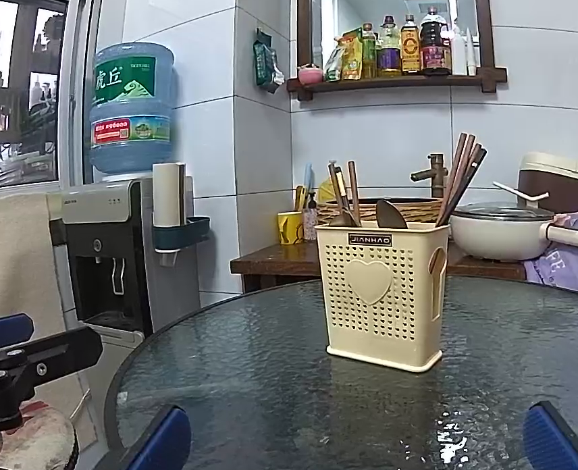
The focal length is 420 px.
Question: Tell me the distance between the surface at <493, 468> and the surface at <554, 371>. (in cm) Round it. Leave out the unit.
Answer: 19

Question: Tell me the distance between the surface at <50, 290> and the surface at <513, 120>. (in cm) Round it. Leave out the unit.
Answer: 159

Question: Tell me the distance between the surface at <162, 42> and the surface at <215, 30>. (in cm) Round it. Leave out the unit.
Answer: 22

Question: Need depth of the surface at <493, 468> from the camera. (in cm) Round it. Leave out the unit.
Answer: 24

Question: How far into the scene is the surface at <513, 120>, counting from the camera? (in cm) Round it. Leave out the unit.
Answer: 123

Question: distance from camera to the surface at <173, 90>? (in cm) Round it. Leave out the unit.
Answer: 128

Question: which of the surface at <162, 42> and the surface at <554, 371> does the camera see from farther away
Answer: surface at <162, 42>

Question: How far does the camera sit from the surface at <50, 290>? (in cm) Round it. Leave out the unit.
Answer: 114

